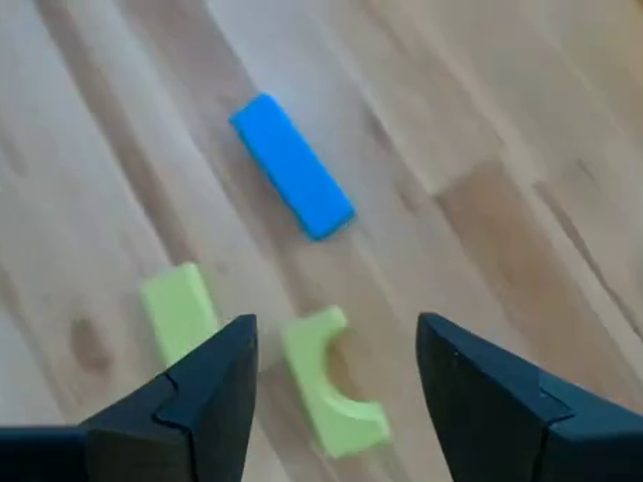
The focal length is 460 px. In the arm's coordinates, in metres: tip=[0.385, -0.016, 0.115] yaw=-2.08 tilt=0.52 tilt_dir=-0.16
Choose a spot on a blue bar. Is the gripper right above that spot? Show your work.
Blue bar: pixel (291, 167)
Going straight down, the gripper lands at: (365, 323)
Error right in the image: about -0.034 m
Error up in the image: about 0.075 m
Image right, in the arm's axes = (cos(yaw), sin(yaw)) = (cos(-2.08), sin(-2.08)) = (-0.487, -0.873)
Image up, in the arm's axes = (-sin(yaw), cos(yaw)) = (0.873, -0.487)
Move = error right * image right + error up * image up = -0.034 * (-0.487, -0.873) + 0.075 * (0.873, -0.487) = (0.082, -0.007) m
New position = tip + move = (0.385, -0.016) + (0.082, -0.007) = (0.467, -0.023) m
Distance to move = sqrt(0.082^2 + (-0.007)^2) = 0.082 m
Lined up (within 0.02 m)? 0.082 >= 0.02, so no
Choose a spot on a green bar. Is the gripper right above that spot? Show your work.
Green bar: pixel (175, 313)
Going straight down, the gripper lands at: (365, 323)
Error right in the image: about -0.093 m
Error up in the image: about 0.004 m
Image right, in the arm's axes = (cos(yaw), sin(yaw)) = (cos(-2.08), sin(-2.08)) = (-0.487, -0.873)
Image up, in the arm's axes = (-sin(yaw), cos(yaw)) = (0.873, -0.487)
Move = error right * image right + error up * image up = -0.093 * (-0.487, -0.873) + 0.004 * (0.873, -0.487) = (0.049, 0.079) m
New position = tip + move = (0.385, -0.016) + (0.049, 0.079) = (0.434, 0.063) m
Distance to move = sqrt(0.049^2 + 0.079^2) = 0.093 m
Lined up (within 0.02 m)? 0.093 >= 0.02, so no
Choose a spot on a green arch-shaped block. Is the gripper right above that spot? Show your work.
Green arch-shaped block: pixel (315, 386)
Going straight down, the gripper lands at: (365, 323)
Error right in the image: about -0.021 m
Error up in the image: about -0.028 m
Image right, in the arm's axes = (cos(yaw), sin(yaw)) = (cos(-2.08), sin(-2.08)) = (-0.487, -0.873)
Image up, in the arm's axes = (-sin(yaw), cos(yaw)) = (0.873, -0.487)
Move = error right * image right + error up * image up = -0.021 * (-0.487, -0.873) + (-0.028) * (0.873, -0.487) = (-0.014, 0.032) m
New position = tip + move = (0.385, -0.016) + (-0.014, 0.032) = (0.371, 0.016) m
Distance to move = sqrt((-0.014)^2 + 0.032^2) = 0.035 m
Lined up (within 0.02 m)? 0.035 >= 0.02, so no
